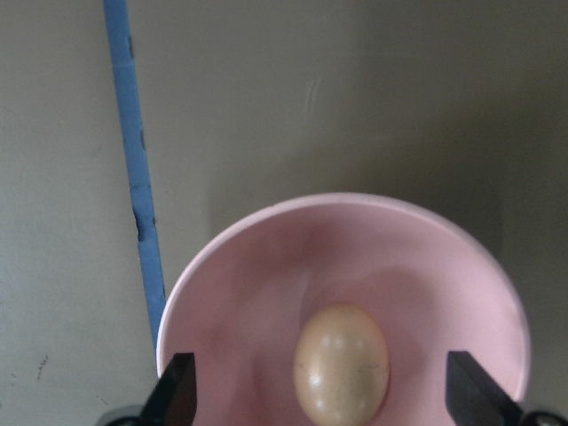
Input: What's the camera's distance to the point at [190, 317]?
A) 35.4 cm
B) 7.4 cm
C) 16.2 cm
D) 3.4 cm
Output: C)
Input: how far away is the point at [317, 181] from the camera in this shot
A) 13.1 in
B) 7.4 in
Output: B)
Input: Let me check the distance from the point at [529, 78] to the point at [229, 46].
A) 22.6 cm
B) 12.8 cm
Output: B)
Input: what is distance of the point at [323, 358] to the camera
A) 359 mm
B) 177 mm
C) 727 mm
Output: B)
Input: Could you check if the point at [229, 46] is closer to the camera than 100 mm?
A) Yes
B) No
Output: B)
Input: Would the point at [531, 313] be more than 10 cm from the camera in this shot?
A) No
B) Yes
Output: B)
